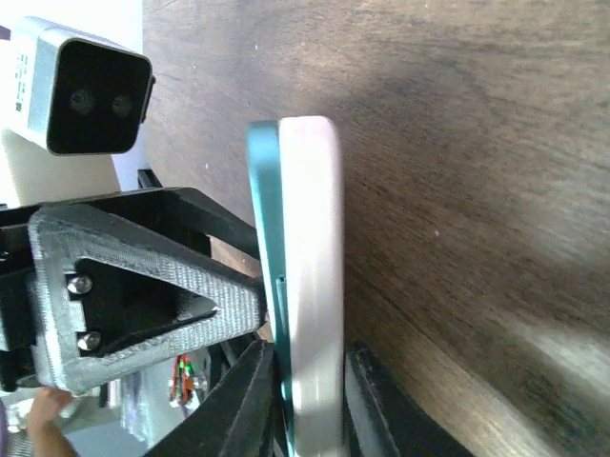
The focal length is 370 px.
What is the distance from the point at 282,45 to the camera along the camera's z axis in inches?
6.60

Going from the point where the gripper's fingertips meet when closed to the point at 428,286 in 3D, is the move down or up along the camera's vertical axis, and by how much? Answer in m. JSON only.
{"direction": "up", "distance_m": 0.018}

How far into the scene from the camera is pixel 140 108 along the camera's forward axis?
158mm

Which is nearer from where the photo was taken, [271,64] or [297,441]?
[297,441]

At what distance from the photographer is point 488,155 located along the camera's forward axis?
0.089 metres

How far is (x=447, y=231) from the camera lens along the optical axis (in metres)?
0.101

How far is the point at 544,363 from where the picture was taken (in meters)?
0.081

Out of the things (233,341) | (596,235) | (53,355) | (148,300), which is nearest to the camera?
(596,235)

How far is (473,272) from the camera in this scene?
0.095 metres

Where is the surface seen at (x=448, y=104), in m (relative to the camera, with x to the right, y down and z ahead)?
(0.038, -0.033, 0.097)

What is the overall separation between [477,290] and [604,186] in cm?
3.7

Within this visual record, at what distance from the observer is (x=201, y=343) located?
0.126 m

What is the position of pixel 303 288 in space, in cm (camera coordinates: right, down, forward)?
(0.0, 1.2, 7.6)

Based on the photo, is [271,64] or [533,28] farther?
[271,64]

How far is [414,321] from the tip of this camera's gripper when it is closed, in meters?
0.038

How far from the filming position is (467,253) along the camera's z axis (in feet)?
0.314

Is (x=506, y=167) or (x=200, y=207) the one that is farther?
(x=200, y=207)

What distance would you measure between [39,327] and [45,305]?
0.016m

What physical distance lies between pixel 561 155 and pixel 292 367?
7.1cm

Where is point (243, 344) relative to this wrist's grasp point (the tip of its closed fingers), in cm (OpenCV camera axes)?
(-4.2, 4.3, 15.4)

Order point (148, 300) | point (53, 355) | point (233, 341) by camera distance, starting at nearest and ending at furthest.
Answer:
point (53, 355), point (148, 300), point (233, 341)

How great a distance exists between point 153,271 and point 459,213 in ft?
0.310

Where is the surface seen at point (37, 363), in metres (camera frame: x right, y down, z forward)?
(-0.098, 0.050, 0.136)

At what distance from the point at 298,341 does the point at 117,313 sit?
9.0 cm

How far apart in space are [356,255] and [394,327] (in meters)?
0.028

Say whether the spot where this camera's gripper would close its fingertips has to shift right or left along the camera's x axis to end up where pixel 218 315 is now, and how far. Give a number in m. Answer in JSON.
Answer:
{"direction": "left", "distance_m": 0.029}

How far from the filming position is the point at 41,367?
0.135 m
